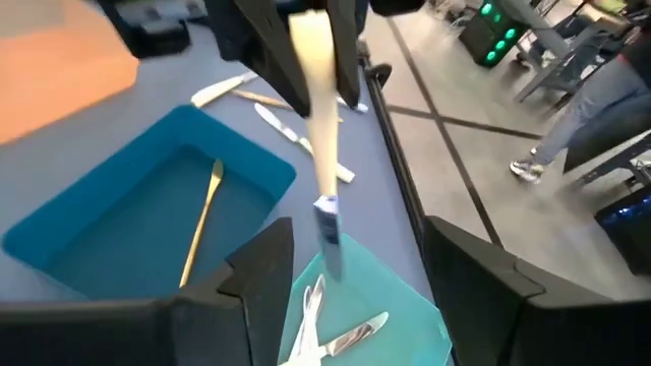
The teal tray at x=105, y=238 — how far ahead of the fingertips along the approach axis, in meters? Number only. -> 0.233
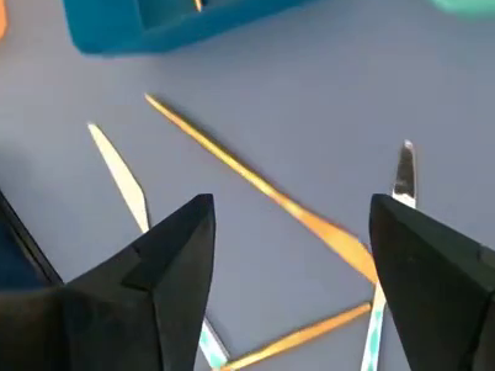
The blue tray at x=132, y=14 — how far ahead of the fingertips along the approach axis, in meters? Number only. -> 0.230
